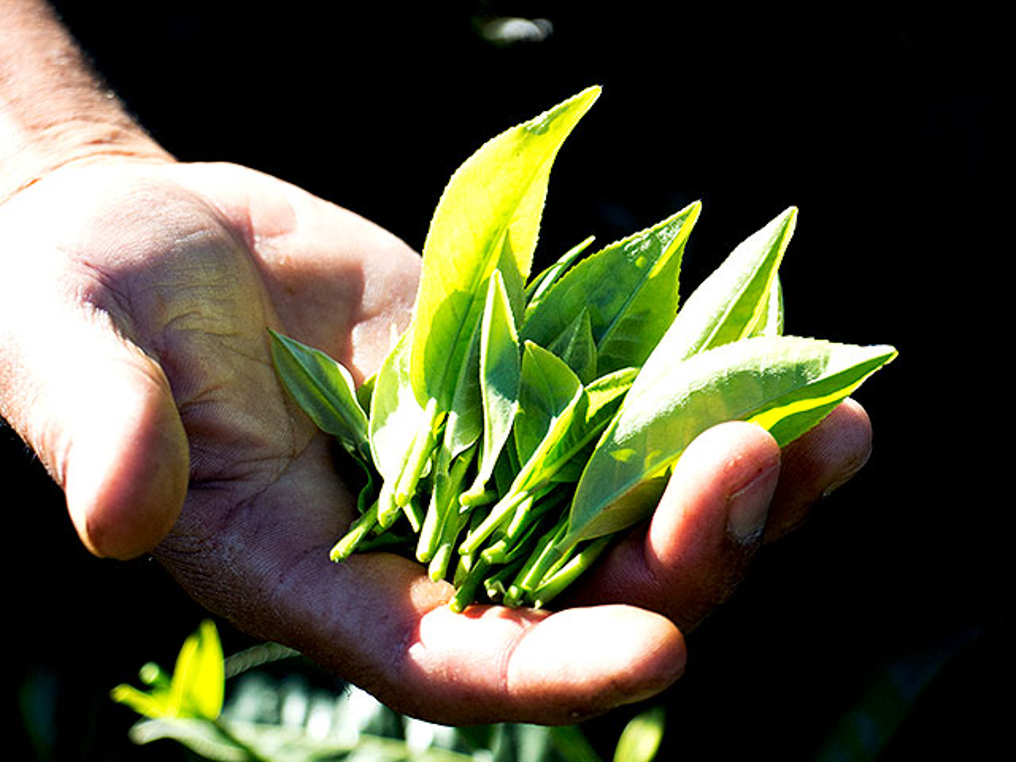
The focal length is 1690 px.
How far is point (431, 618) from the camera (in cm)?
27.8
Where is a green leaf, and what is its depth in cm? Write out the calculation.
Location: (704, 404)
Endpoints: (577, 489), (888, 346)
Size in the image = sqrt((888 - 577)**2 + (489 - 346)**2) = 342 px
Real size ~ 5.6 cm
Distance = focal length * real size / size in the image = 1690 * 5.6 / 342 = 27.7 cm
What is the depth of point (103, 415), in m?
0.26
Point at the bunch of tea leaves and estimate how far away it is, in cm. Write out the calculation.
Location: (558, 378)
Endpoints: (362, 464), (777, 283)
Size in the image = sqrt((777 - 362)**2 + (464 - 283)**2) = 453 px
Real size ~ 7.9 cm
Distance = focal length * real size / size in the image = 1690 * 7.9 / 453 = 29.5 cm
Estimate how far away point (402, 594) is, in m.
0.28
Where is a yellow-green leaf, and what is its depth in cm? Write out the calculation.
Location: (483, 240)
Endpoints: (413, 389), (591, 88)
Size in the image = sqrt((591 - 413)**2 + (389 - 88)**2) = 350 px
Real size ~ 6.2 cm
Distance = focal length * real size / size in the image = 1690 * 6.2 / 350 = 29.9 cm
